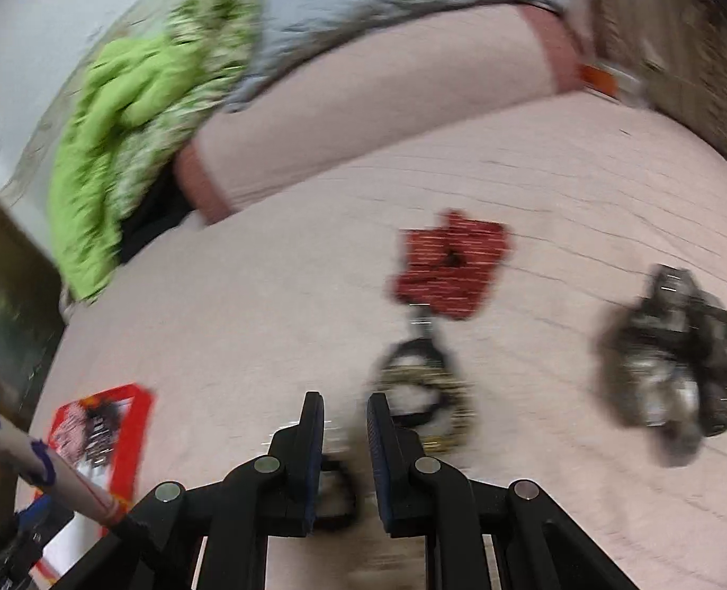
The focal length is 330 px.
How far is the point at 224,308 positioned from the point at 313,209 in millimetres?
167

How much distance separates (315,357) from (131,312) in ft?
1.37

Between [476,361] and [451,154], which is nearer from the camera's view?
[476,361]

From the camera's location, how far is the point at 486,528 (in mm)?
62

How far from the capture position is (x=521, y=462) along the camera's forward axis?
14.1cm

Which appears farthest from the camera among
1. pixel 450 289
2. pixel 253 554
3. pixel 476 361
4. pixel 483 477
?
pixel 450 289

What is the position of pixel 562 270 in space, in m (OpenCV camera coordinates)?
(0.146, -0.020, 0.207)

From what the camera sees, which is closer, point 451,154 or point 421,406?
point 421,406

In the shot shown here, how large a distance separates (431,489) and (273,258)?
1.091ft

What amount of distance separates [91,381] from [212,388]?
12.83 inches

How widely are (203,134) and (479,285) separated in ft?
1.77

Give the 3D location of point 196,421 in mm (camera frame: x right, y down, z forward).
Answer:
(-147, 111, 245)

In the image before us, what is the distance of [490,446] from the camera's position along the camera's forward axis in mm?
155

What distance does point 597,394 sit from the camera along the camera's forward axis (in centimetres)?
14.5

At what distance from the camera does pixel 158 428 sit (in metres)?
0.26

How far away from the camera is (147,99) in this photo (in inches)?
17.06

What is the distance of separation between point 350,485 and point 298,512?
113mm

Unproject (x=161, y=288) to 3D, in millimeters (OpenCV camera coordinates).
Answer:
(-328, -16, 457)

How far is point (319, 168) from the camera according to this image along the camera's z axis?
510mm

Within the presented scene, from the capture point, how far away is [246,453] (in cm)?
20.8

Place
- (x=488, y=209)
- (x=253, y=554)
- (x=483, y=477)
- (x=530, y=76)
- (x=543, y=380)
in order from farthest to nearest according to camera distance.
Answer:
(x=530, y=76) > (x=488, y=209) > (x=543, y=380) > (x=483, y=477) > (x=253, y=554)

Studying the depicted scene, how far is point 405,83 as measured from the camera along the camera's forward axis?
0.42 meters

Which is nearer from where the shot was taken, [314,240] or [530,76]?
[314,240]
